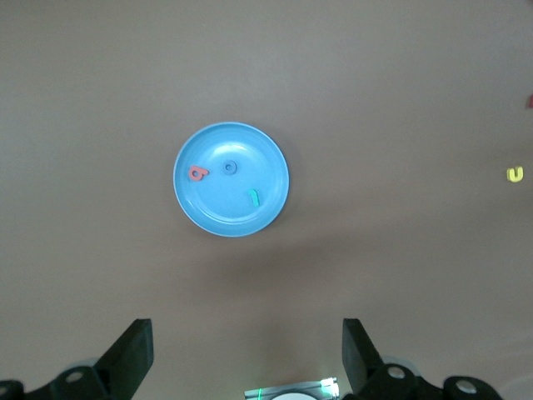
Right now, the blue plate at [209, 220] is 16.7 inches from the gripper tips.
